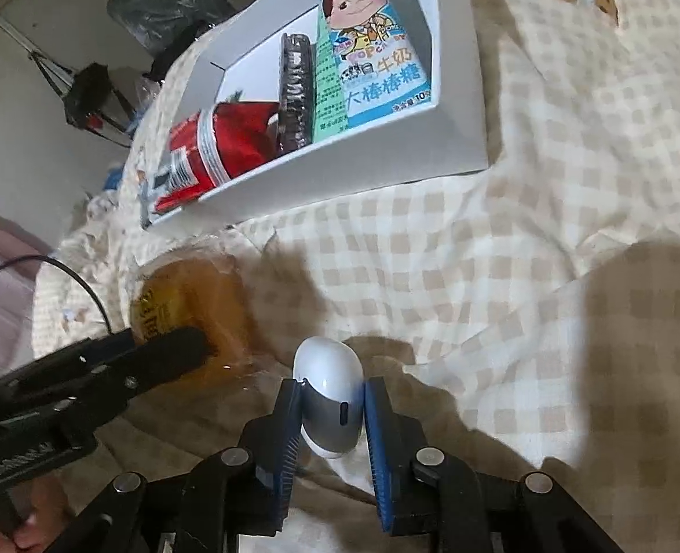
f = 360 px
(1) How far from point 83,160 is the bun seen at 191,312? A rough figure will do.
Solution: 1721 millimetres
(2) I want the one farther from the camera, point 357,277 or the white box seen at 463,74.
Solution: point 357,277
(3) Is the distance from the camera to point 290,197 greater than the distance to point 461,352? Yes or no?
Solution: yes
